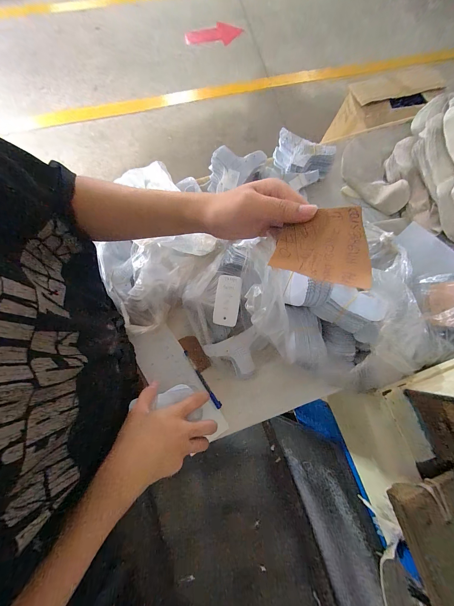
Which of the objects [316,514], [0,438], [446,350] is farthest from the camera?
[316,514]

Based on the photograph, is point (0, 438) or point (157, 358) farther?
point (157, 358)

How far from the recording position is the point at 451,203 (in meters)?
0.54

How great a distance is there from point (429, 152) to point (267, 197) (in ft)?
1.98

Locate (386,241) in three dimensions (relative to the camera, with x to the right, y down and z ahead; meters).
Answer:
(0.345, -0.132, 0.539)

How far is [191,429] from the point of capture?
35.8 centimetres

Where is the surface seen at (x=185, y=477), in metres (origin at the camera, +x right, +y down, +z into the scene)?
(-0.198, 0.834, 1.202)

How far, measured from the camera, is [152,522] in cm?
103.6

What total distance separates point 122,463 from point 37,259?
0.25 metres

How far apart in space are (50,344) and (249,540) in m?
1.40

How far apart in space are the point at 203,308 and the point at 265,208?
327 mm

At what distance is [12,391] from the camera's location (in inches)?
8.20

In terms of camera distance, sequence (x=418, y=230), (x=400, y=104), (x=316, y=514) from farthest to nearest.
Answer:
(x=400, y=104)
(x=316, y=514)
(x=418, y=230)

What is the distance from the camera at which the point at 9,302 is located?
0.713 ft

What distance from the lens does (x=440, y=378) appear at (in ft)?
1.36

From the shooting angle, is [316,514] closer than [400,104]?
Yes

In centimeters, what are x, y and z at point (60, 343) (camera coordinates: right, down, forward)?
(-18.5, 4.5, 28.0)

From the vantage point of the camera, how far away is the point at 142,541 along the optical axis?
0.97 m

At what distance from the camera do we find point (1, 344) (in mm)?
209

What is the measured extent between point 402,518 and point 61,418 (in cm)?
48.7

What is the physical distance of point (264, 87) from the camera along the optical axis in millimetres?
1825

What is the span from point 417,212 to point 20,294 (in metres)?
0.77

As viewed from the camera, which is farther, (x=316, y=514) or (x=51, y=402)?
(x=316, y=514)
